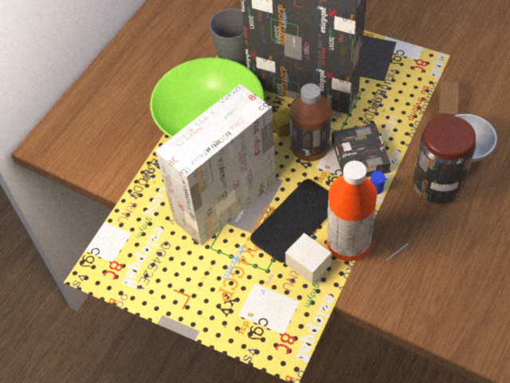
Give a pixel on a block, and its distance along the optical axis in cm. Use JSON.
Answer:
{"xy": [448, 99], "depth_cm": 132.7}

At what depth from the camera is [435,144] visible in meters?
1.145

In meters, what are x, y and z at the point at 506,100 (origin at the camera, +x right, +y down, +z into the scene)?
(0.429, -0.154, 1.350)

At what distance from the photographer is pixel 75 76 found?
4.925 feet

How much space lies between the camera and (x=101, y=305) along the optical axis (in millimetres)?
1889

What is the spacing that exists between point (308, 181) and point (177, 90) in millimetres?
291

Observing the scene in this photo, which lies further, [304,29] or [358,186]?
[304,29]

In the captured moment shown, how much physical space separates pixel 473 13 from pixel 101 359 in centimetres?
109.8

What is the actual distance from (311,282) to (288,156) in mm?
237

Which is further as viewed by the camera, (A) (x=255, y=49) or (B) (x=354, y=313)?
(A) (x=255, y=49)

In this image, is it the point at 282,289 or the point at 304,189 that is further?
the point at 304,189

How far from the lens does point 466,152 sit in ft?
3.738

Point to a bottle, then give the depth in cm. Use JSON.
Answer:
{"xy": [351, 213], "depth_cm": 108.2}

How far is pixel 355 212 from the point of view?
1081 millimetres

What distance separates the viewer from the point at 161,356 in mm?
1808

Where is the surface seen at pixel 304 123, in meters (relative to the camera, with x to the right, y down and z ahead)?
(0.076, -0.105, 1.221)

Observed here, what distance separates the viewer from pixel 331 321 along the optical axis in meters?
1.833

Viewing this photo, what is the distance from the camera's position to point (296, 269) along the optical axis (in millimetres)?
1178

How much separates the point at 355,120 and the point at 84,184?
466 millimetres
